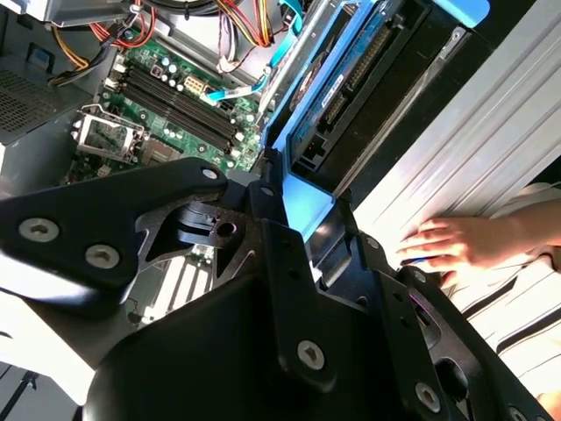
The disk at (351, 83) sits 14.1 cm from the camera.
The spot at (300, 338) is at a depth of 6.6 cm.
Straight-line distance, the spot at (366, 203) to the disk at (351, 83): 35.2 cm.
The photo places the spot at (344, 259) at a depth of 12.7 cm.
